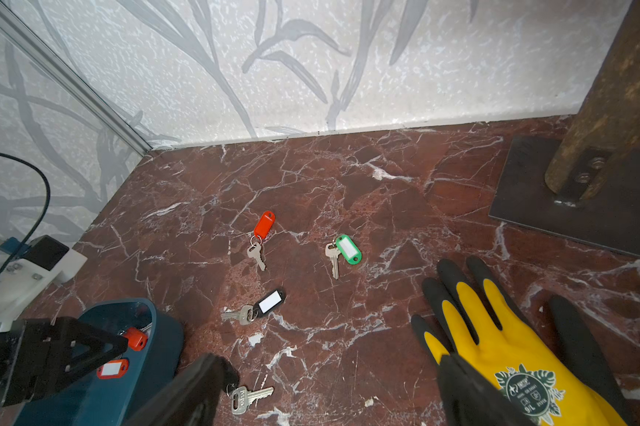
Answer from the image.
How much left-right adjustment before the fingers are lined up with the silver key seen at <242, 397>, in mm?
103 to the left
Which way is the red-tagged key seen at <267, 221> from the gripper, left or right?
left
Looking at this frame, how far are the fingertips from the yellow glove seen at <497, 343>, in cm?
20.9
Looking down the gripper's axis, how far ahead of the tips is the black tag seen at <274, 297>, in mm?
201
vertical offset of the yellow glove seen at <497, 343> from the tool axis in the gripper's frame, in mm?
106 down
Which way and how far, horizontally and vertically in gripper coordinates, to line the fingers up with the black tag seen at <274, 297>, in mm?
77 to the left / 153 down
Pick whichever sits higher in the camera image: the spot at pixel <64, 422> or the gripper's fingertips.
the gripper's fingertips
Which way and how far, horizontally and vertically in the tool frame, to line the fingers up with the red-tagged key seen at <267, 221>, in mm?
105 to the left / 95 down
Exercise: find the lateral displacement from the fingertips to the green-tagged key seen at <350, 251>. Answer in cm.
2.8 to the right
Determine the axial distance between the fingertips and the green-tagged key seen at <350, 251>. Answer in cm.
23.2
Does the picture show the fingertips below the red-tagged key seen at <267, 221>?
yes
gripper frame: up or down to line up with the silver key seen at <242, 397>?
down
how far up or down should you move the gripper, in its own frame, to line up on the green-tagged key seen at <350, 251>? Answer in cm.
10.2 down
